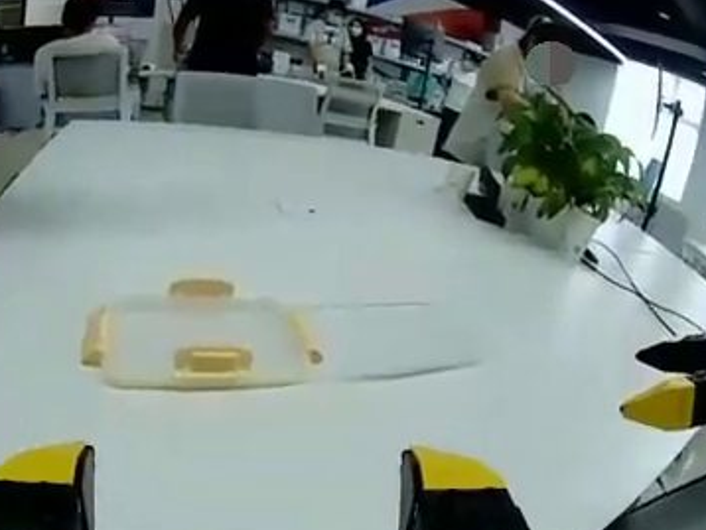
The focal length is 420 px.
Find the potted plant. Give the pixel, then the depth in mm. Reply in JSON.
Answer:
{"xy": [563, 166], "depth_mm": 798}

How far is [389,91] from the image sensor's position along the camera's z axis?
14.590ft

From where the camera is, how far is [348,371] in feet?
1.20

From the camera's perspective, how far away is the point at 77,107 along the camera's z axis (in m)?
1.82

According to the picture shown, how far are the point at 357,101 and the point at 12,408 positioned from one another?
11.472ft

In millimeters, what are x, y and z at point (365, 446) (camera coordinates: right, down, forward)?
(15, 135, 295)

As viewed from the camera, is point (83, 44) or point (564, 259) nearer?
point (564, 259)

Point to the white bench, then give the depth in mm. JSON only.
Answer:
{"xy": [277, 213], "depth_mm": 630}

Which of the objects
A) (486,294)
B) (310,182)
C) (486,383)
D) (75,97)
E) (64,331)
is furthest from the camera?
(75,97)

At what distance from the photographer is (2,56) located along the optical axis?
3.02 meters

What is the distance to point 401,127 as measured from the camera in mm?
3454

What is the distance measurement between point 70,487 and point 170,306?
322 millimetres

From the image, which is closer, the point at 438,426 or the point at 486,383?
the point at 438,426

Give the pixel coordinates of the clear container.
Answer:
(202, 343)

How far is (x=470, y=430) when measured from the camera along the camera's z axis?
13.30 inches

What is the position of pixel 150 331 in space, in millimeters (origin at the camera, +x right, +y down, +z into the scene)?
(-174, 60, 330)

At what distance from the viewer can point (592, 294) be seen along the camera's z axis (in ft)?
2.33

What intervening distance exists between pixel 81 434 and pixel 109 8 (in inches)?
136.36

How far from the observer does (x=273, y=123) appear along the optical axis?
1222 mm

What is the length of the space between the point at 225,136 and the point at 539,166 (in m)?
0.77
